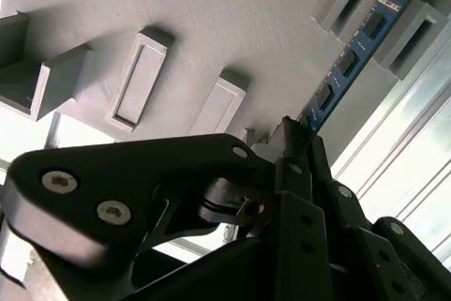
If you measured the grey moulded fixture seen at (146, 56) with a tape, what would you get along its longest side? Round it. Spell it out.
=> Six centimetres
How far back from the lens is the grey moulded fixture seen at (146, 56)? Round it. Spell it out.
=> Twenty centimetres
